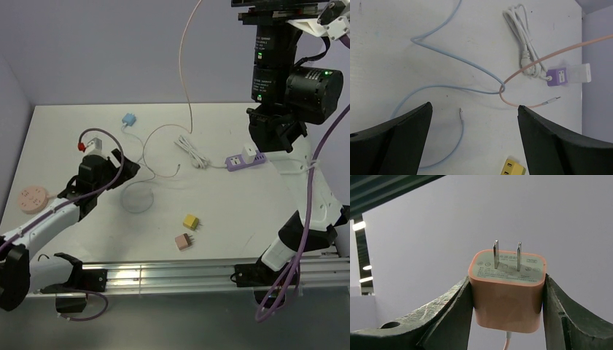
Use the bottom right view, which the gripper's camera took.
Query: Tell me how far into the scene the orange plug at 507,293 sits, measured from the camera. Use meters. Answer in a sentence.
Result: The orange plug at 507,293 is at a depth of 0.12 meters.
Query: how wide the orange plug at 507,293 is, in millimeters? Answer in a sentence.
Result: From the image, the width of the orange plug at 507,293 is estimated at 38 millimeters.
